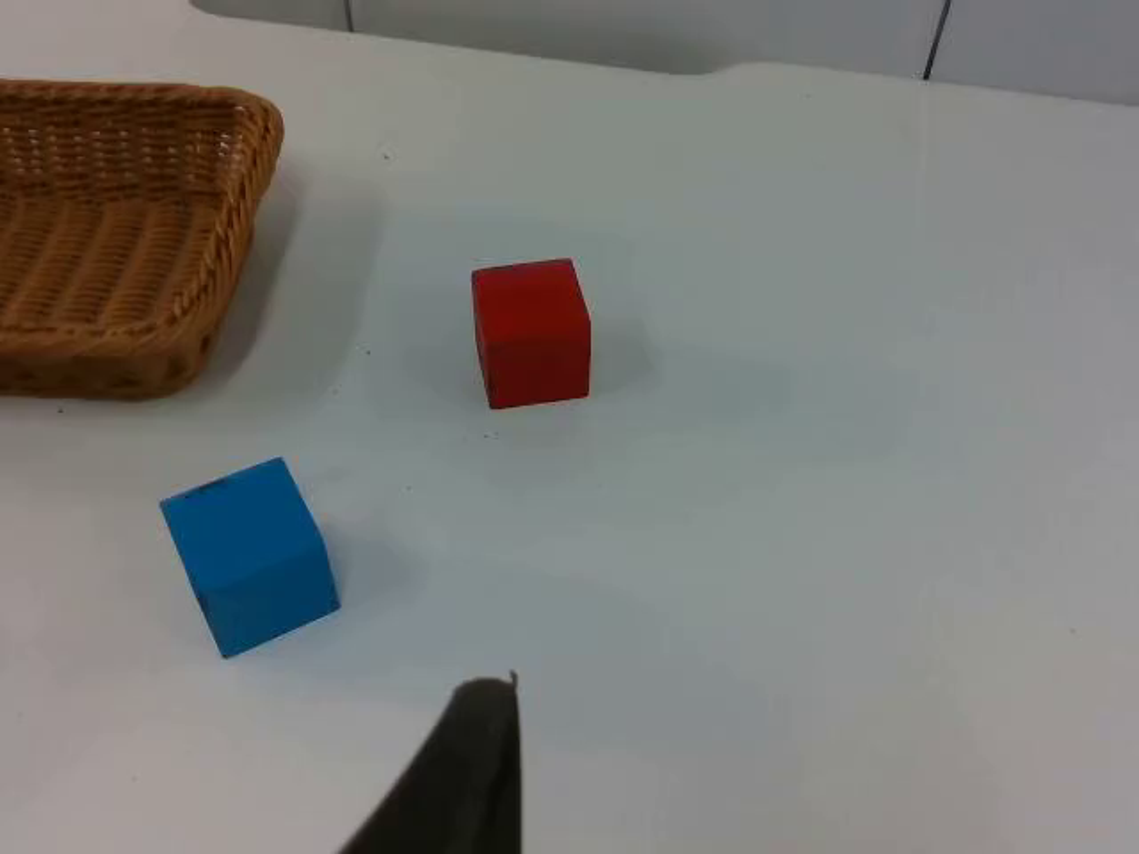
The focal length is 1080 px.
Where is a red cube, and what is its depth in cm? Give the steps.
Pixel: (531, 315)
Edge pixels: (524, 263), (542, 401)
Size in pixels = √((542 − 524)² + (401 − 263)²) = 139 px
Actual size ≈ 6.6 cm
Distance = focal length × actual size ÷ size in pixels = 1080 × 6.6 ÷ 139 = 51.3 cm
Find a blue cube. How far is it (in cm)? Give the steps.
Pixel: (242, 529)
Edge pixels: (221, 479), (286, 632)
Size in pixels = √((286 − 221)² + (632 − 479)²) = 166 px
Actual size ≈ 6.6 cm
Distance = focal length × actual size ÷ size in pixels = 1080 × 6.6 ÷ 166 = 42.9 cm
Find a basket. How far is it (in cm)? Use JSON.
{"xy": [132, 185], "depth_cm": 60.2}
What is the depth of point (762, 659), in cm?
43.7
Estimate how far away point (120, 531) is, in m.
0.474
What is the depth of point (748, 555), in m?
0.469
